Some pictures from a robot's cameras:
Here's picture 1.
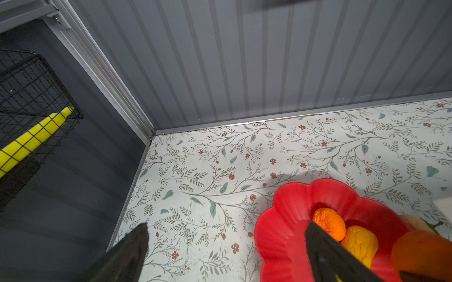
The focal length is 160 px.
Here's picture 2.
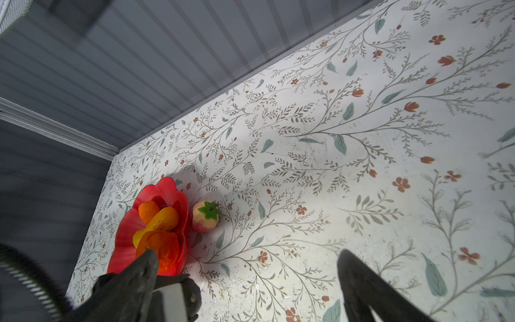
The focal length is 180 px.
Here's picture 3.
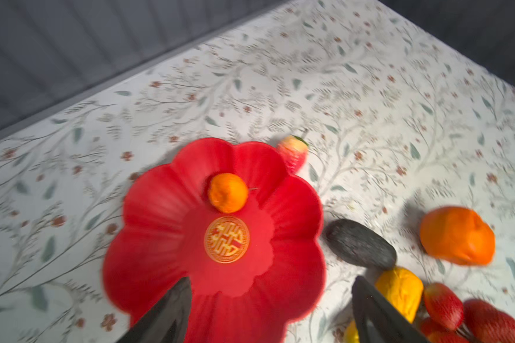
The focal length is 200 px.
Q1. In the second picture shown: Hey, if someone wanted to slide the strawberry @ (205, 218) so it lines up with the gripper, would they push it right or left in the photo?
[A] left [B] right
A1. B

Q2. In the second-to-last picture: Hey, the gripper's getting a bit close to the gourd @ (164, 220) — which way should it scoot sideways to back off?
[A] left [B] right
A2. B

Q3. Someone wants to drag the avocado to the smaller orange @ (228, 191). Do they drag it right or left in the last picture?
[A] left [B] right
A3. A

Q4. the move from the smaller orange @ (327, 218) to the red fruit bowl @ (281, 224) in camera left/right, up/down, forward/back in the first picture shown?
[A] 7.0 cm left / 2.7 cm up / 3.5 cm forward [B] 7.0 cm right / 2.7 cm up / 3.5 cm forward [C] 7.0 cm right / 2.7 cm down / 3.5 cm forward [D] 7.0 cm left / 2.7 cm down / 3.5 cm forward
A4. D

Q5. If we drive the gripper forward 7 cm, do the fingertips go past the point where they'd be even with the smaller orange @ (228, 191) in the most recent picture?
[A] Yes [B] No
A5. B

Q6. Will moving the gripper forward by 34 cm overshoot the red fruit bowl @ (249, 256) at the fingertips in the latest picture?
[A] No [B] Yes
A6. B

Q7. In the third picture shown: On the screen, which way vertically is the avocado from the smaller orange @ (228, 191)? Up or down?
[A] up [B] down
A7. B

